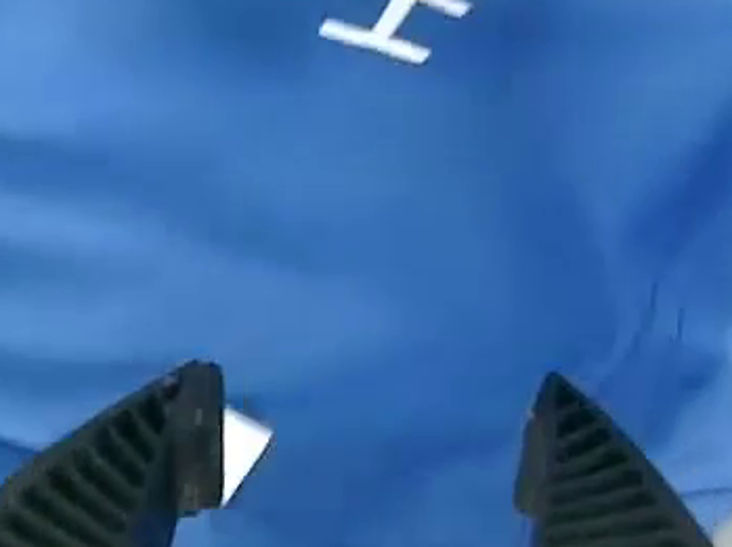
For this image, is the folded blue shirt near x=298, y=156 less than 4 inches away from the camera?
No.
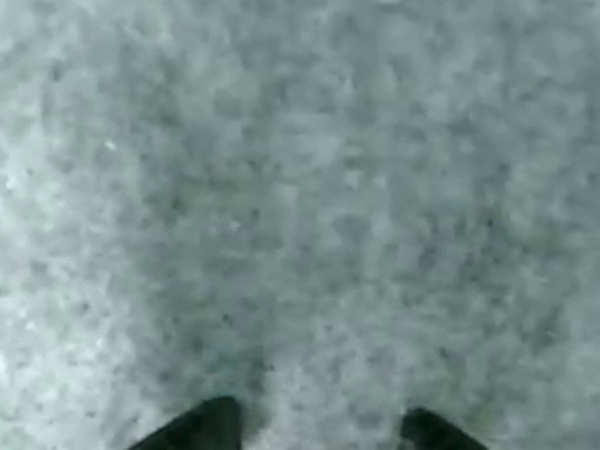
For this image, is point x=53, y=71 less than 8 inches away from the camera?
Yes.
